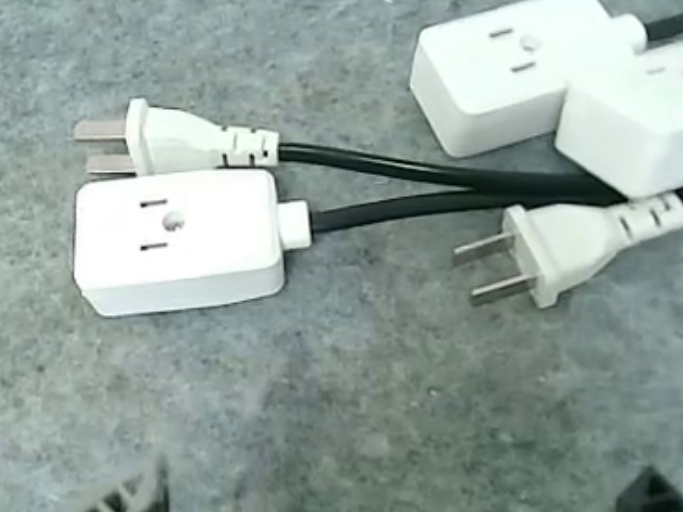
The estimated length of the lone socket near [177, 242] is 5.5 centimetres.
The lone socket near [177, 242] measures 3.2 centimetres across.
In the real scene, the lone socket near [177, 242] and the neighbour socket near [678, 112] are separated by 11.3 centimetres, point to point.
